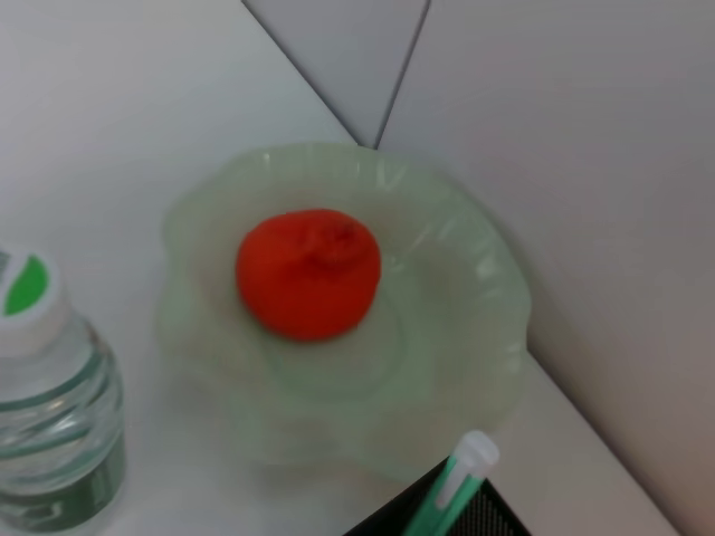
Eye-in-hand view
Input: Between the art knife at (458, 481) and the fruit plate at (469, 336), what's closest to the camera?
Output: art knife
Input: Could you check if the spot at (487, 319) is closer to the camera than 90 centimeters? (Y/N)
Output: Y
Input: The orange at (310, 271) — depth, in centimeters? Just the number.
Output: 37.6
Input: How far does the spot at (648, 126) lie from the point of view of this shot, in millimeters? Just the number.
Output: 335
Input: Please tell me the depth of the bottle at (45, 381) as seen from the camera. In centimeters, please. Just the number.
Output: 21.7
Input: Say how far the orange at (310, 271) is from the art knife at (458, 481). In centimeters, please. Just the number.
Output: 15.4
